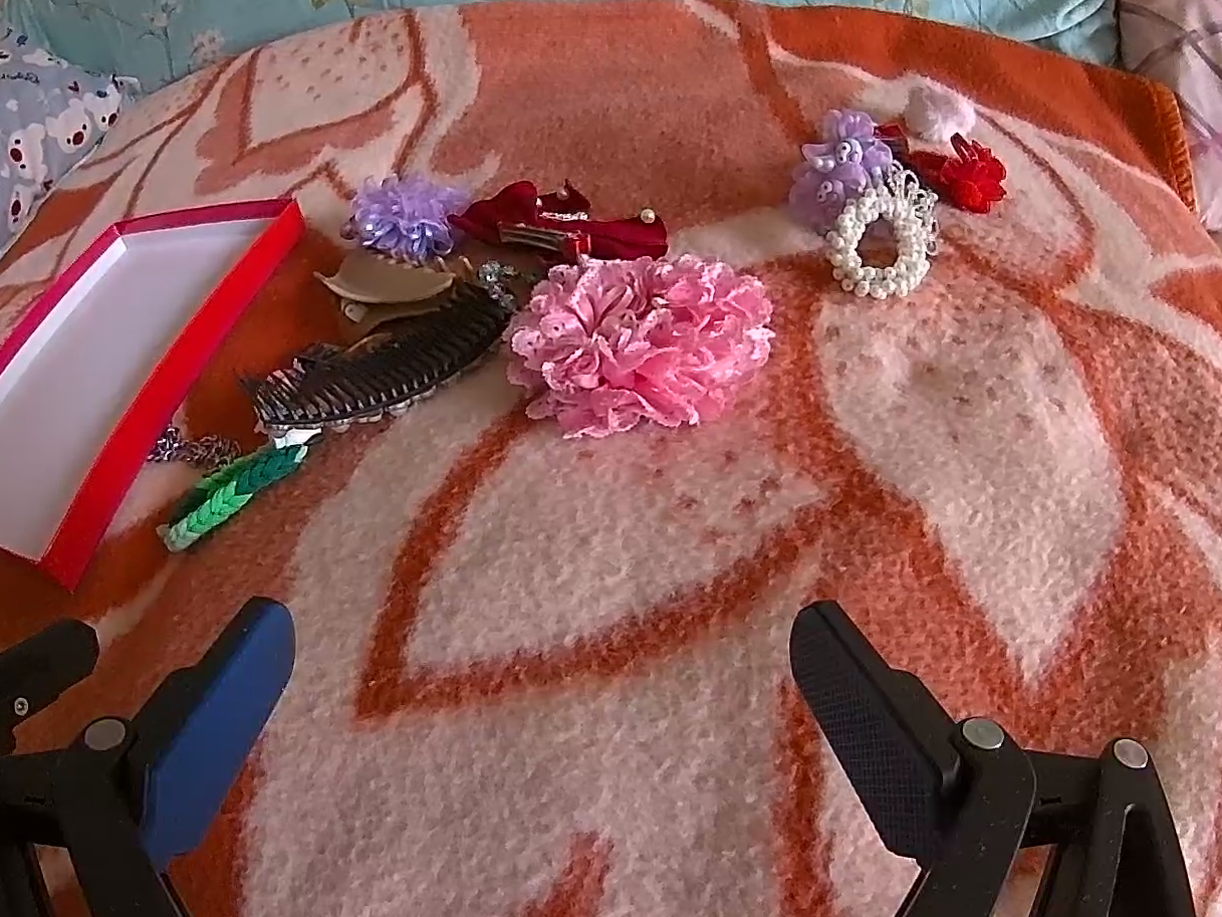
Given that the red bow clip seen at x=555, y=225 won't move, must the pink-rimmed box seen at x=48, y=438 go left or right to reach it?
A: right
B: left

A

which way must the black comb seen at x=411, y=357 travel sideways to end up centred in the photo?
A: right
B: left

A

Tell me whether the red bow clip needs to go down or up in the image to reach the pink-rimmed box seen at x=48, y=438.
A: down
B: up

A

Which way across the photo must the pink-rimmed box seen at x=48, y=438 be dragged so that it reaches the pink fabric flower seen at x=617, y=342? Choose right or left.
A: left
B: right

B

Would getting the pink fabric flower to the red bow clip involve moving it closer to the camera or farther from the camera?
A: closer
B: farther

B

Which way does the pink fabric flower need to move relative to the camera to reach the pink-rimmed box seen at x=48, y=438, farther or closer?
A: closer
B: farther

B

